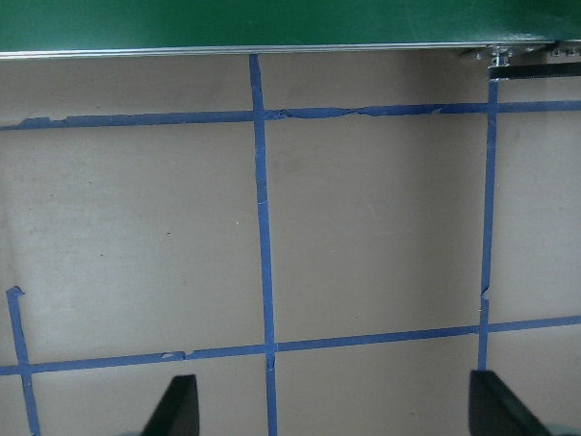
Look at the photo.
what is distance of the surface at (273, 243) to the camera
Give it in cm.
45.5 cm

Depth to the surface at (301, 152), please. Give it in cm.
44.2 cm

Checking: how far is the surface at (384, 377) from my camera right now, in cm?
49.4 cm

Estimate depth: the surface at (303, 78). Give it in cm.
43.0 cm

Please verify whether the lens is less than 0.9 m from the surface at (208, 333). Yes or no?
yes

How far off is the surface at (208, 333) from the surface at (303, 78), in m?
0.275 m

